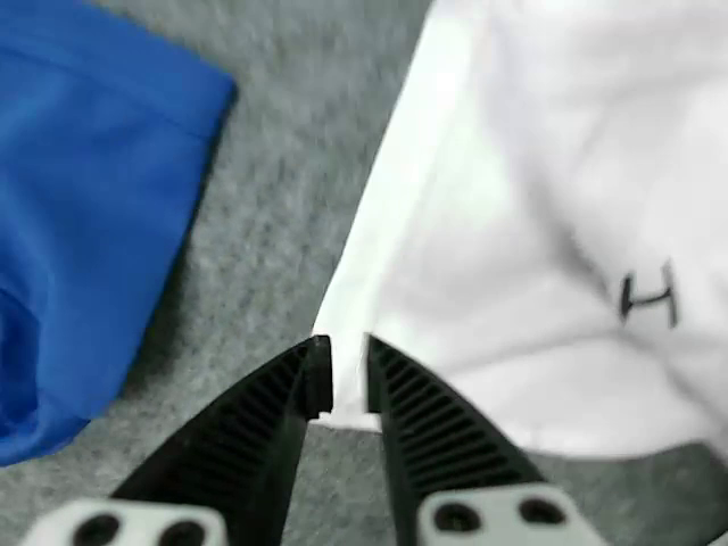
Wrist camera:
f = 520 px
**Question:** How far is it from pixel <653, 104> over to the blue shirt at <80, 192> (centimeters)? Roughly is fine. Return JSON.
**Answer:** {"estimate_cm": 16}

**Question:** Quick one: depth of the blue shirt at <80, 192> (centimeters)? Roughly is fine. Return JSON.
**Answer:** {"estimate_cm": 15}

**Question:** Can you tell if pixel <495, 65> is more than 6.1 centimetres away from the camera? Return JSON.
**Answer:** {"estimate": true}

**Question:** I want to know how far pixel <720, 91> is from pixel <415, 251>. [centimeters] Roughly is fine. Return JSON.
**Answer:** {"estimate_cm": 9}

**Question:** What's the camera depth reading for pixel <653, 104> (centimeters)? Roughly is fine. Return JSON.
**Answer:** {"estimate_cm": 14}

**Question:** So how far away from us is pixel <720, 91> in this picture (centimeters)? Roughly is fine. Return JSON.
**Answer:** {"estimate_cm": 14}

